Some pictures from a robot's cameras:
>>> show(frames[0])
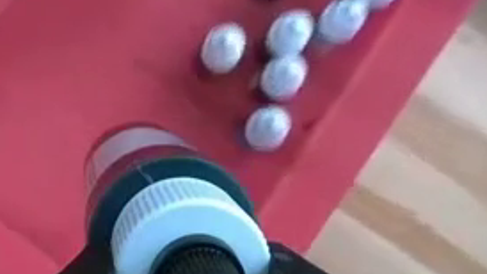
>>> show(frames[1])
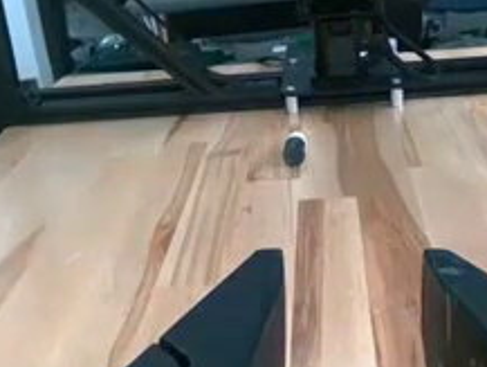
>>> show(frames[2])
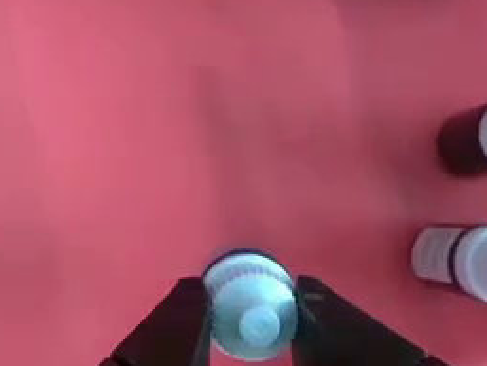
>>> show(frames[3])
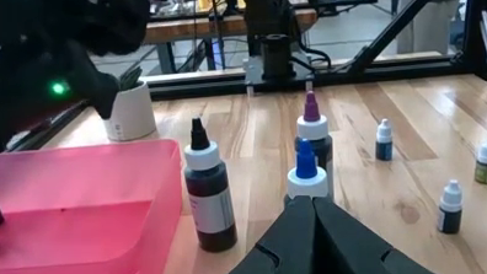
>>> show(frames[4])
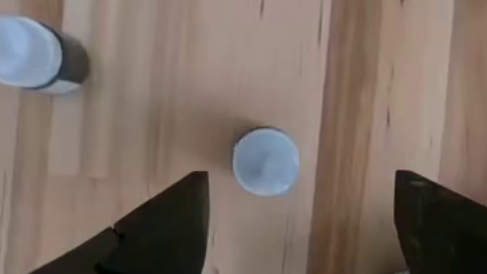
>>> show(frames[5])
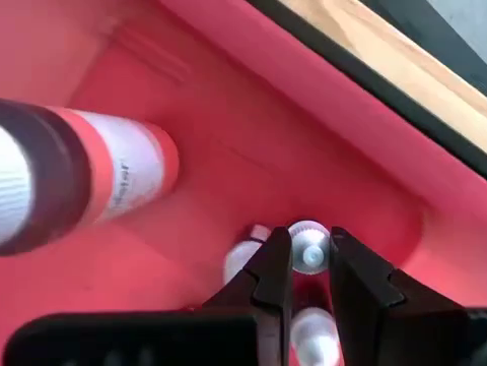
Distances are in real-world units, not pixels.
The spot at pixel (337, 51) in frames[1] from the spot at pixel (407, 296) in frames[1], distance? 0.381 m
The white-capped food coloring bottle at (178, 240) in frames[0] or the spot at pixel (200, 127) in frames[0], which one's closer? The white-capped food coloring bottle at (178, 240) in frames[0]
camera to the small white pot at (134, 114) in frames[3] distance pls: 0.606 m
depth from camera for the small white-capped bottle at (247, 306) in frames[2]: 0.099 m
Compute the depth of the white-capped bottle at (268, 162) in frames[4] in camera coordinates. 0.112 m
